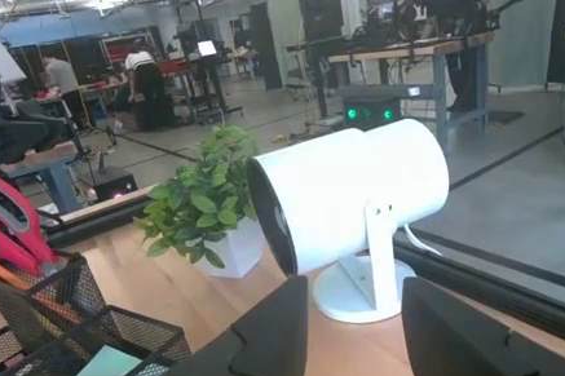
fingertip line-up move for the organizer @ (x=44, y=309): 24.1 centimetres to the left, 12.8 centimetres down
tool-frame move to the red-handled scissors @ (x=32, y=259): 27.8 centimetres to the left, 10.4 centimetres down, 25.8 centimetres forward
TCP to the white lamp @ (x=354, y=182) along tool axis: 22.5 centimetres
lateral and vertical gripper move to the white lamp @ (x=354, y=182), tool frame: 1.8 centimetres to the right, 2.3 centimetres down
